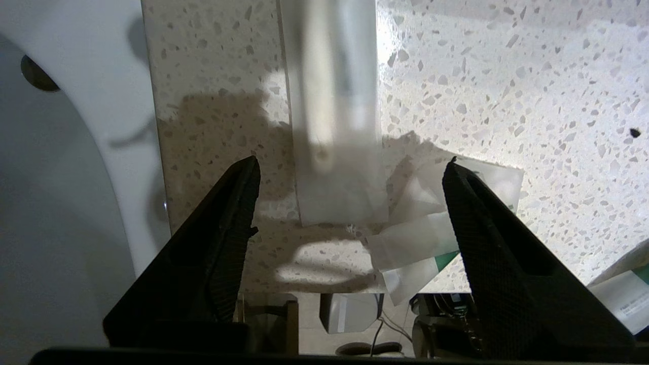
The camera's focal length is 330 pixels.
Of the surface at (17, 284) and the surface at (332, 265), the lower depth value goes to the surface at (332, 265).
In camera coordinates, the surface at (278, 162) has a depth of 15 centimeters.
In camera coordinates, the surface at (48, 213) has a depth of 84 centimeters.
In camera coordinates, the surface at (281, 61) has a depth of 13 centimeters.
